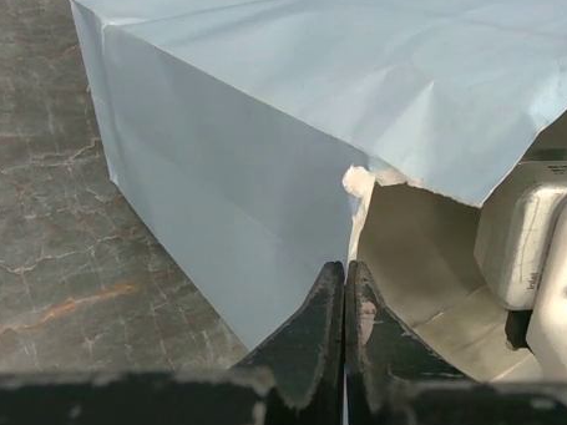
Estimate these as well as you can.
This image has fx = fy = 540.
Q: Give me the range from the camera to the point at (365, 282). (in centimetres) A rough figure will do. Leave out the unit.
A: 12
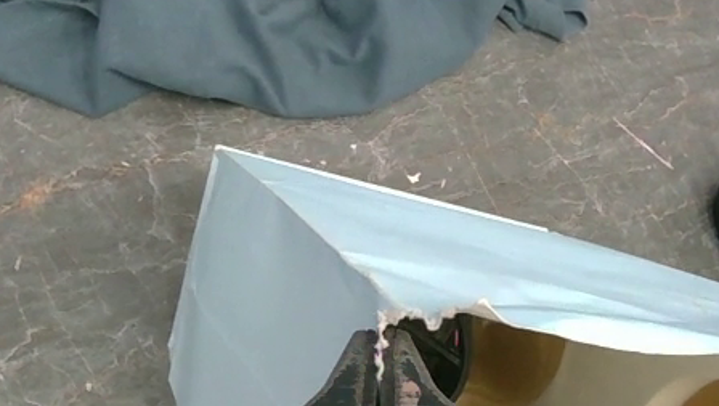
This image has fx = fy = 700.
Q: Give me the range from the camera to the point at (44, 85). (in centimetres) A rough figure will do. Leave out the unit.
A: 39
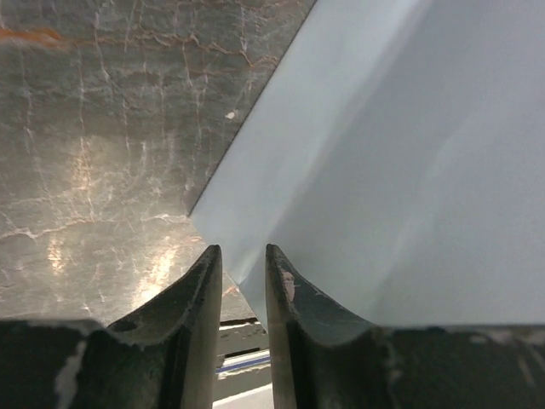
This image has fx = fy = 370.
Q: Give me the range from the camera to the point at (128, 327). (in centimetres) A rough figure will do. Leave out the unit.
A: 7
